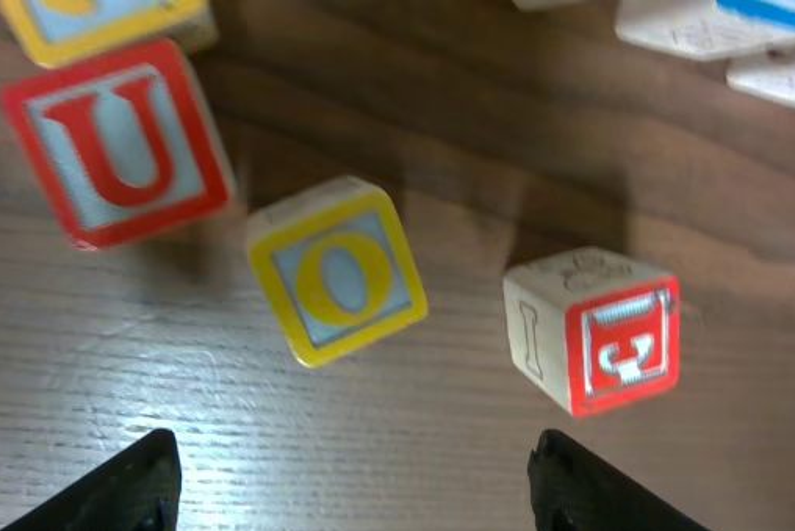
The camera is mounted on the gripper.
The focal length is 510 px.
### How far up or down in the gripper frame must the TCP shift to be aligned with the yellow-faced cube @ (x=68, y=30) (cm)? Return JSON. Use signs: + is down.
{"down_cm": -7.3}

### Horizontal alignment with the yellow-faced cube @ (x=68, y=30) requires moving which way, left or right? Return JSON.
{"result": "left"}

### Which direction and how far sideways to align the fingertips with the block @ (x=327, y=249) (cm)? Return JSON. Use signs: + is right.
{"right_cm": -0.4}

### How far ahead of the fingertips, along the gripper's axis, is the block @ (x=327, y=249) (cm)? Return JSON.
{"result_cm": 2.1}

